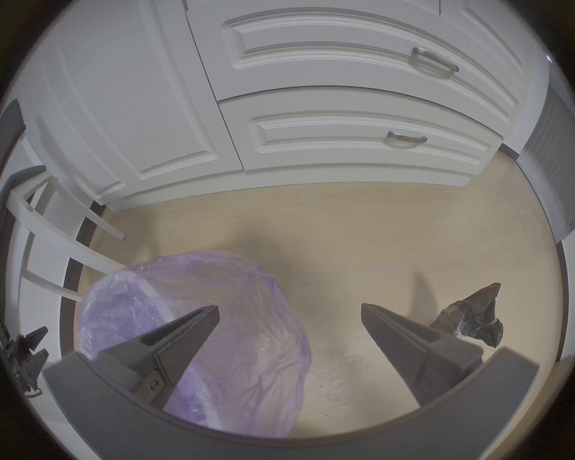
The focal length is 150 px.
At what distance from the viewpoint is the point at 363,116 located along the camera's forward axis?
0.249 meters

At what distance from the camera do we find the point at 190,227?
0.422 meters

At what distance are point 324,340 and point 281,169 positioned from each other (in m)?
0.406

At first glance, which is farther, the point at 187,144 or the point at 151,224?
the point at 151,224

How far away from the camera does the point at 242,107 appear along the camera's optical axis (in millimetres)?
239

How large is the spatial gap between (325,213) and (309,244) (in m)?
0.097

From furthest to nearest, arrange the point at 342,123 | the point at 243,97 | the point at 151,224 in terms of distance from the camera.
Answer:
the point at 151,224 → the point at 342,123 → the point at 243,97

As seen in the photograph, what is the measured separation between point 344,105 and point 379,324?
33.6 cm

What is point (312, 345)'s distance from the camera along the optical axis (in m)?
0.256

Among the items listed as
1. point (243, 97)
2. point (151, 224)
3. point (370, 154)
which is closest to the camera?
point (243, 97)

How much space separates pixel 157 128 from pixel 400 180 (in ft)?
2.207

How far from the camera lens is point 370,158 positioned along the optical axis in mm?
341

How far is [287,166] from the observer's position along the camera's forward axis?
0.385m

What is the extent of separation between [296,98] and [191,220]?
1.397 ft

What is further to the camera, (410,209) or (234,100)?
(410,209)

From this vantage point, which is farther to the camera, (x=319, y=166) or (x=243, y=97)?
(x=319, y=166)

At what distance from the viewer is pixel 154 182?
0.390 meters

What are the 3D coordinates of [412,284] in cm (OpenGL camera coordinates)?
(28.3, -12.2, -28.0)

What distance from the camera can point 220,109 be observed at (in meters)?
0.239

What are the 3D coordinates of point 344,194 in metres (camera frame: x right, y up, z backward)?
(0.162, 0.100, -0.414)

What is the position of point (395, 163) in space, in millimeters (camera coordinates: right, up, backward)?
(289, 179, -343)

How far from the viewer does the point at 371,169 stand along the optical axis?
0.379 m

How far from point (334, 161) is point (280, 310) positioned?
14.24 inches
